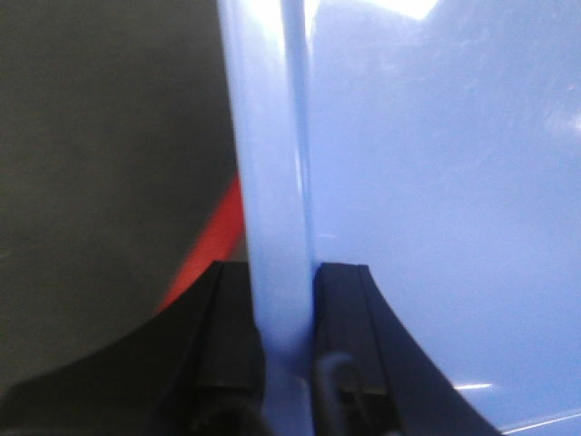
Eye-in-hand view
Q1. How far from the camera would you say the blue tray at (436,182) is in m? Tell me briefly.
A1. Looks like 0.140 meters.

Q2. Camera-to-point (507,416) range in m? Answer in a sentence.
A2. It's 0.181 meters away.

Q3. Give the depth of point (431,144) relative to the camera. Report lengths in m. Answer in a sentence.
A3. I'd say 0.137 meters.

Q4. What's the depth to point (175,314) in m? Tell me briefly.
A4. Looks like 0.086 meters.

